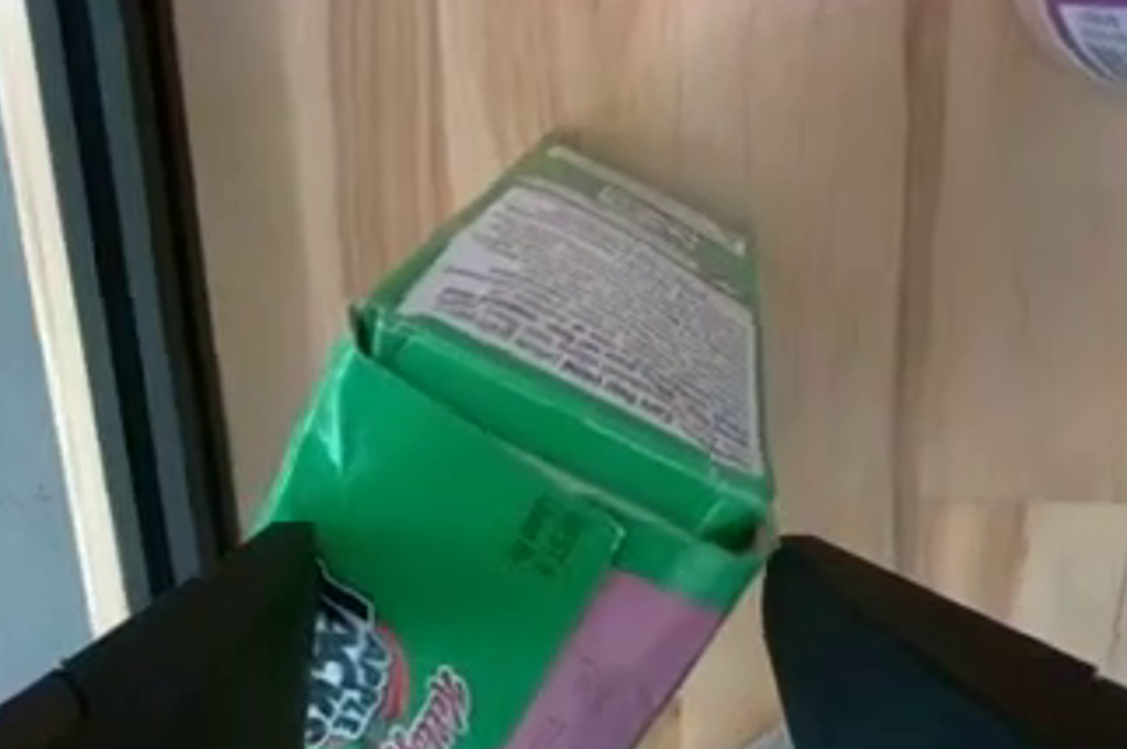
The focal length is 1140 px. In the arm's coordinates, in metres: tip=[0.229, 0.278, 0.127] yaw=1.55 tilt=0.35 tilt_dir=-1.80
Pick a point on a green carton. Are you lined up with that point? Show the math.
Green carton: at (526, 477)
Where the gripper would land: (545, 577)
Gap right in the picture: about 0.001 m
Gap up in the picture: about 0.013 m
Picture right, in the arm's axes = (cos(yaw), sin(yaw)) = (cos(1.55), sin(1.55)) = (0.021, 1.000)
Picture up, in the arm's axes = (-sin(yaw), cos(yaw)) = (-1.000, 0.021)
Move = gap right * picture right + gap up * picture up = 0.001 * (0.021, 1.000) + 0.013 * (-1.000, 0.021) = (-0.013, 0.001) m
New position = tip + move = (0.229, 0.278) + (-0.013, 0.001) = (0.216, 0.279) m
Length of the move = sqrt((-0.013)^2 + 0.001^2) = 0.013 m
Lined up (within 0.02 m)? 0.013 < 0.02, so yes
